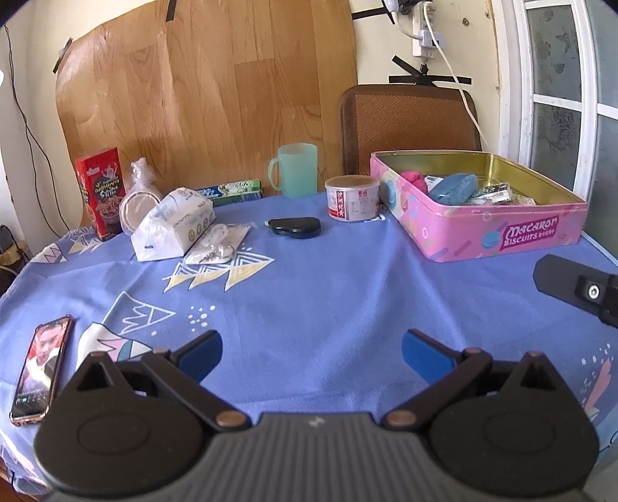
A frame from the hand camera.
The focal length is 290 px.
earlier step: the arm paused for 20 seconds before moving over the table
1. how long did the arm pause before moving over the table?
20 seconds
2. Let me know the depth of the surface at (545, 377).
65 mm
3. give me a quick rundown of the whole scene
a table with a blue patterned cloth has a bunch of everyday items on it, including a phone, a mug, a red packet and an open pink tin with things inside. behind it there's a big wooden panel and a brown chair back against a cream wall. the open gripper is in the foreground.
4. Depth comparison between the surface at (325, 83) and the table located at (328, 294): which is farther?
the surface at (325, 83)
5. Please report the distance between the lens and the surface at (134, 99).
489 mm
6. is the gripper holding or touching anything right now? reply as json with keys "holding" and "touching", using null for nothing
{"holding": null, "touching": null}
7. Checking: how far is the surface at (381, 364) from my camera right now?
208 mm
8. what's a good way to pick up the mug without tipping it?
grip the handle, keep it upright
